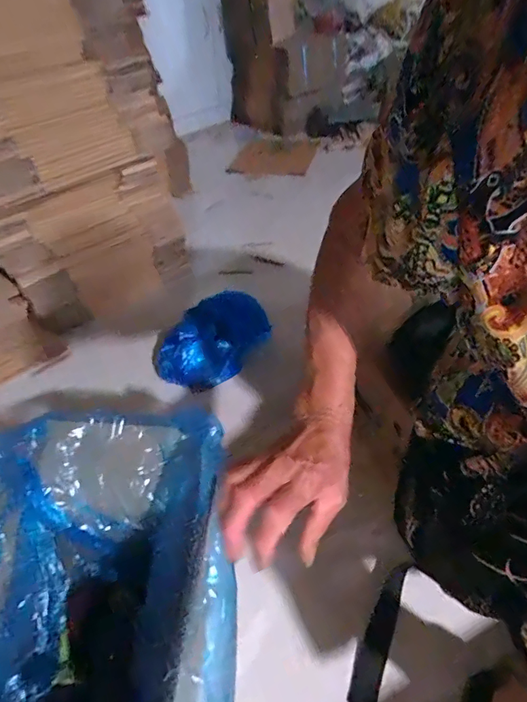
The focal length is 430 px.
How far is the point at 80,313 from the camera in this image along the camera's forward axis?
0.999 m

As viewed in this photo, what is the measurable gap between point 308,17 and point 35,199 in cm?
188.1

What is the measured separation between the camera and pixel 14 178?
2.434ft

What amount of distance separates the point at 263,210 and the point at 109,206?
71.2 centimetres

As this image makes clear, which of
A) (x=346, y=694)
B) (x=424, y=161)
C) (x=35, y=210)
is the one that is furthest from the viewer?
(x=35, y=210)

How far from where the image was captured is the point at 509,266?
242mm

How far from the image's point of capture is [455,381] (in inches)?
15.83

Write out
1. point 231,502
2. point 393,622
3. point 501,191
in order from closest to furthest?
point 501,191
point 231,502
point 393,622

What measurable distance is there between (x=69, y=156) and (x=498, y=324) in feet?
2.566

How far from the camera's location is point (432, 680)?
19.93 inches

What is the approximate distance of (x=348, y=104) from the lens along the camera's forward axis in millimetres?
2251

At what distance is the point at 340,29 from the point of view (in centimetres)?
222.8

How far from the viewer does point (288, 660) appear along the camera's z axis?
21.03 inches

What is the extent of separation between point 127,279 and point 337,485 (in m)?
0.835

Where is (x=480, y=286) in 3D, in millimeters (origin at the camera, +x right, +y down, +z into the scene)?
(127, -38, 254)

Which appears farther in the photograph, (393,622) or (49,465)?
(393,622)

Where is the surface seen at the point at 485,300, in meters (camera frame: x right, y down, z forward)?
(0.133, -0.030, 0.258)

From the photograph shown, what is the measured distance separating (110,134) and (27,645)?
2.625 ft

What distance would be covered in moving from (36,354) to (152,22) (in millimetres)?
1297

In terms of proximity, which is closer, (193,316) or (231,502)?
(231,502)

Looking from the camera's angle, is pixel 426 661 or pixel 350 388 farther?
pixel 426 661

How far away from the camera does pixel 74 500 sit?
453 mm

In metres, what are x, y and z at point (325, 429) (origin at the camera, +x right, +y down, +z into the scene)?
(0.057, 0.072, 0.395)
